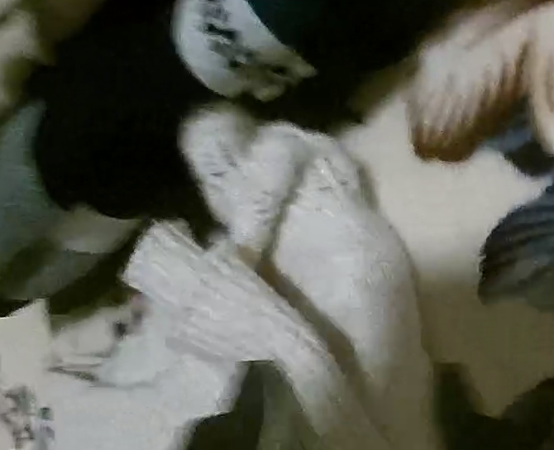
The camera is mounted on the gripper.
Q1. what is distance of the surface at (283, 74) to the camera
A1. 126 millimetres

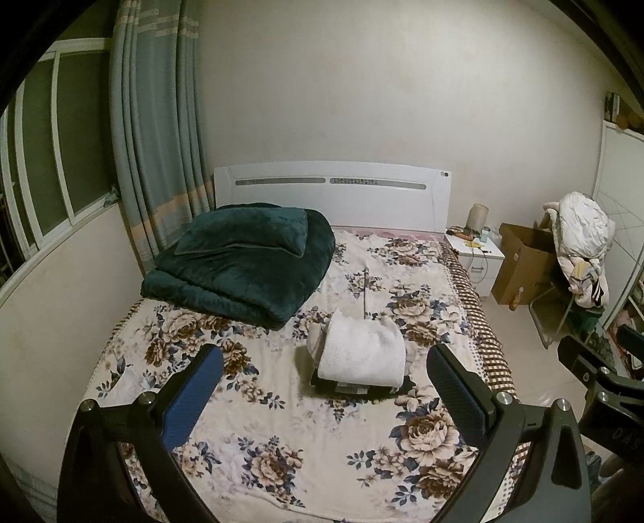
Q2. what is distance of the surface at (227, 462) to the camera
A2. 511 millimetres

